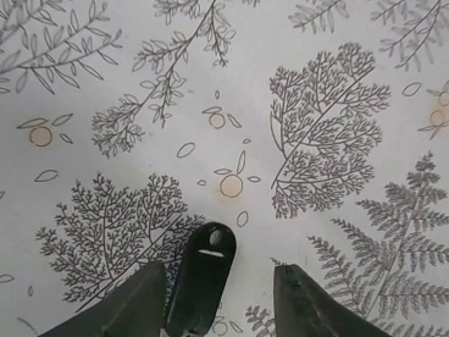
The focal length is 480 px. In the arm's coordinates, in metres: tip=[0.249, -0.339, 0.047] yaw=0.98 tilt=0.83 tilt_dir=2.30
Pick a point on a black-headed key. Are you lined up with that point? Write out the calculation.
Black-headed key: pixel (201, 279)
Where the gripper would land if lowered straight down: (197, 259)
Gap right in the picture ~ 0.001 m
Gap up in the picture ~ -0.007 m
Picture right, in the arm's axes = (cos(yaw), sin(yaw)) = (cos(0.98), sin(0.98)) = (0.557, 0.830)
Picture up, in the arm's axes = (-sin(yaw), cos(yaw)) = (-0.830, 0.557)
Move = gap right * picture right + gap up * picture up = 0.001 * (0.557, 0.830) + (-0.007) * (-0.830, 0.557) = (0.006, -0.003) m
Goal = tip + move = (0.249, -0.339) + (0.006, -0.003) = (0.255, -0.342) m
Length of the move = sqrt(0.006**2 + (-0.003)**2) = 0.007 m
Lined up (within 0.02 m)? 0.007 < 0.02, so yes
